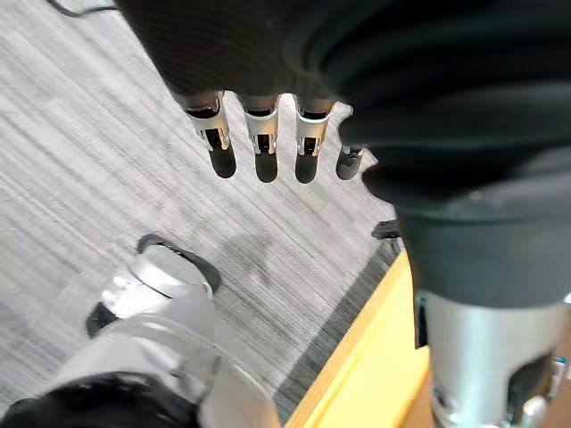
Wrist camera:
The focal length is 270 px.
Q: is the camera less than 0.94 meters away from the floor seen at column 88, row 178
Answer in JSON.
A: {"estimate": true}
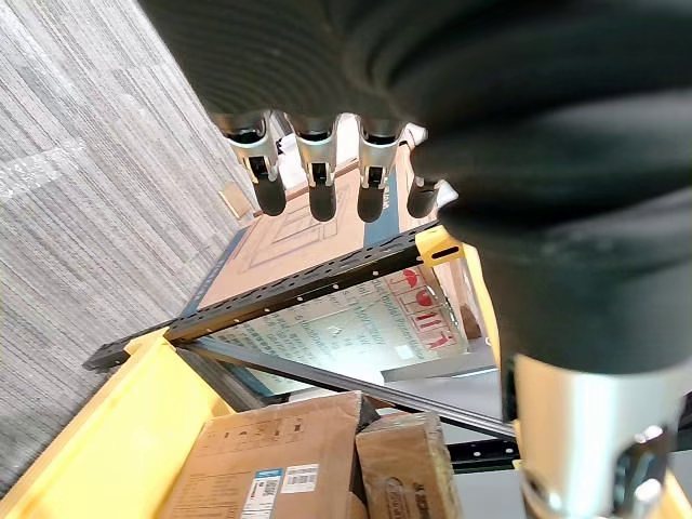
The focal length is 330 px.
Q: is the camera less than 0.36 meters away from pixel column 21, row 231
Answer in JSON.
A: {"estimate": false}
